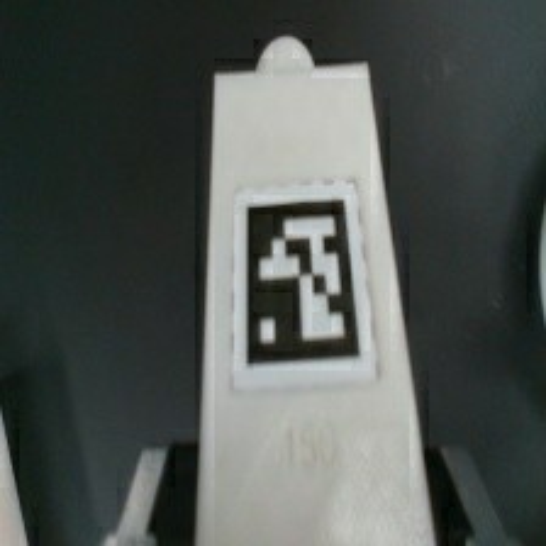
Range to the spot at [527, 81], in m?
0.183m
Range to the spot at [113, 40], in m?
0.198m
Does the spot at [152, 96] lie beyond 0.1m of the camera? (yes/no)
yes
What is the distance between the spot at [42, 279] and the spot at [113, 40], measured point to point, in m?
0.077m
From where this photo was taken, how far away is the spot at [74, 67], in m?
0.199m
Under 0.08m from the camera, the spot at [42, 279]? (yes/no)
no
